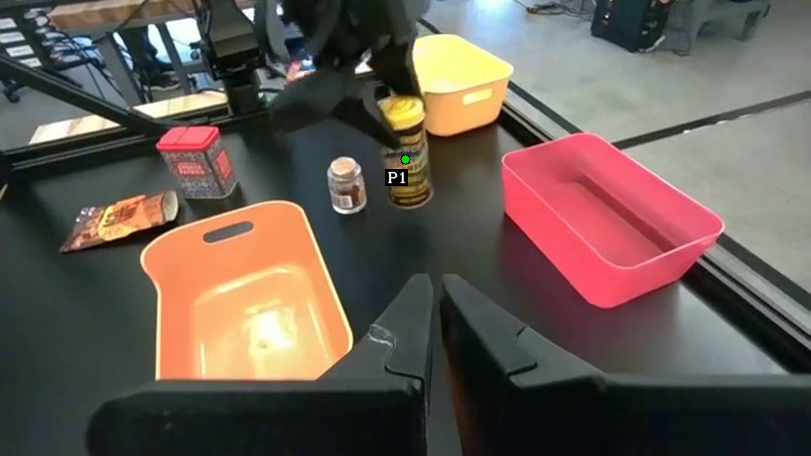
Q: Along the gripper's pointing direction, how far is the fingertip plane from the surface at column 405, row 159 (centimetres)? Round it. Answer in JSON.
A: {"answer_cm": 30}
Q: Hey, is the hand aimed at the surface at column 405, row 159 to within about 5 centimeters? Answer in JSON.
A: {"answer": true}
